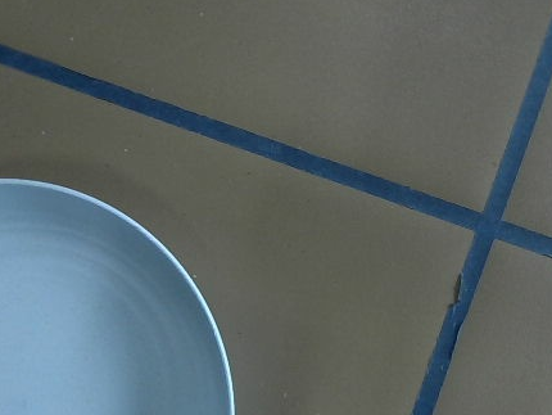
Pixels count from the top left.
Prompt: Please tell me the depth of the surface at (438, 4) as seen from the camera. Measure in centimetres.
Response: I'd say 31.9 cm.

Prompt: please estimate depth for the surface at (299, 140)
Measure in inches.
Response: The surface at (299, 140) sits about 12.6 in away.

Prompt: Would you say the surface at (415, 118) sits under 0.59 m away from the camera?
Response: yes

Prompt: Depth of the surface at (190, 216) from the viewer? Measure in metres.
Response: Roughly 0.323 m.

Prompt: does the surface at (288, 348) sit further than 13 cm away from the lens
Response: yes

